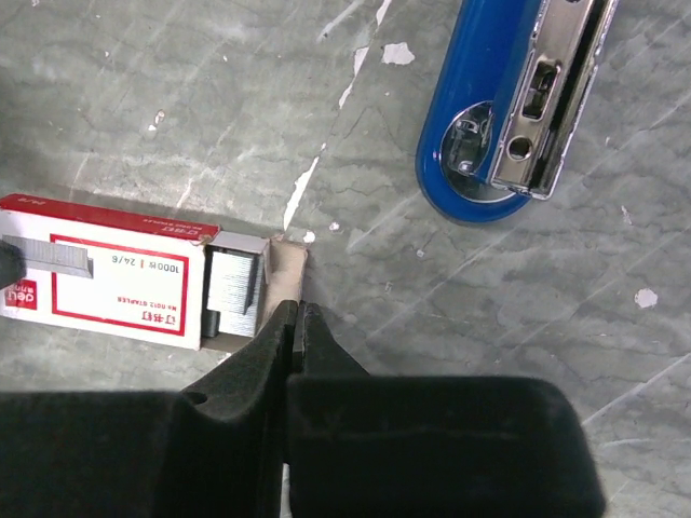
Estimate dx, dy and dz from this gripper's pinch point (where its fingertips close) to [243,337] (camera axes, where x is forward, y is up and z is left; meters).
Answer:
(0.005, -0.008, 0.020)

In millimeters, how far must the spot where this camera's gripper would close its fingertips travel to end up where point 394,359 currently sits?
40

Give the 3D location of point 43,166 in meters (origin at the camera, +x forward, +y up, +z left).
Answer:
(0.144, 0.030, 0.097)

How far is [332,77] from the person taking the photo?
13.6 centimetres

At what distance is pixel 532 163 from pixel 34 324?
170 millimetres

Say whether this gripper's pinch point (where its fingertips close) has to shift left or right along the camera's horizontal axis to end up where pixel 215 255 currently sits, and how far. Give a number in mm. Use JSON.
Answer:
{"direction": "left", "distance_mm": 25}

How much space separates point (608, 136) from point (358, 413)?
0.465ft

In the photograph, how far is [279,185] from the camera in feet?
0.480

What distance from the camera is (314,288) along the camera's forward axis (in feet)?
0.516

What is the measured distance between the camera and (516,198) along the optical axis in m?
0.139

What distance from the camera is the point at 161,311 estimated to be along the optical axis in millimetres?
142

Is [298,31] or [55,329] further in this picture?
[55,329]

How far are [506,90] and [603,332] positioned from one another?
0.311 feet

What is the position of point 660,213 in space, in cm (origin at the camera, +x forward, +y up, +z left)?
(15.0, 1.4, -9.7)

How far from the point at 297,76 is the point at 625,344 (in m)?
0.140

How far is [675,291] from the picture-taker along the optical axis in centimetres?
15.8

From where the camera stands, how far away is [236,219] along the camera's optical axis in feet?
0.491

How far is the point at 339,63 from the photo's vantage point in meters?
0.135

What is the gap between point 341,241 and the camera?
15.2 cm

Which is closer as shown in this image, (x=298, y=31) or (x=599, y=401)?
(x=298, y=31)

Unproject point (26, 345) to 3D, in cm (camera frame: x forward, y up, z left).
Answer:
(16.4, -3.2, 11.7)

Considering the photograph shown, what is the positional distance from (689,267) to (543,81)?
9.2 cm

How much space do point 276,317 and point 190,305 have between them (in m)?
0.033

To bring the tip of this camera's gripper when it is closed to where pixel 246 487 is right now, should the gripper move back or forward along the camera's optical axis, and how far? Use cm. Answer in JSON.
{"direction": "back", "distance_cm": 9.1}

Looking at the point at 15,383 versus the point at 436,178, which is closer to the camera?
the point at 436,178
